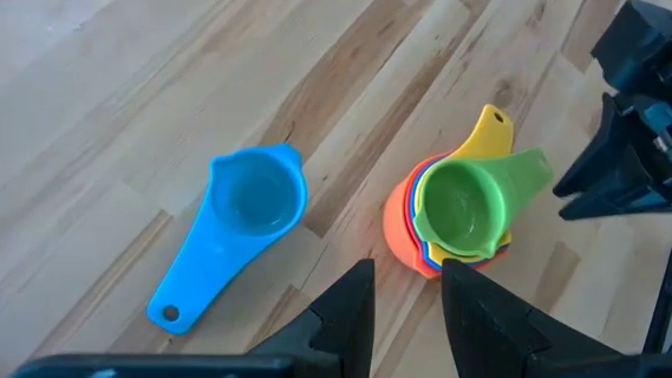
fingertip-to-blue cup at x=250, y=212 distance: 0.191 meters
the green measuring cup at x=476, y=191 side relative to gripper (left/right): Right
camera depth of the green measuring cup at x=476, y=191: 0.280 meters
